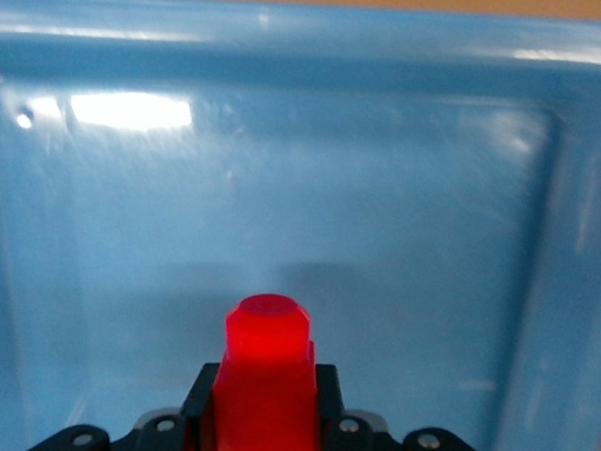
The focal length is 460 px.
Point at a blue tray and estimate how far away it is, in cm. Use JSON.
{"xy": [448, 180], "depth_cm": 17.6}
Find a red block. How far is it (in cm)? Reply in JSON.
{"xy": [265, 384], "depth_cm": 12.8}
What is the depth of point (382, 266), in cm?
18.5
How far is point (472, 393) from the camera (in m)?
0.205
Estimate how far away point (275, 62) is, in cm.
14.4
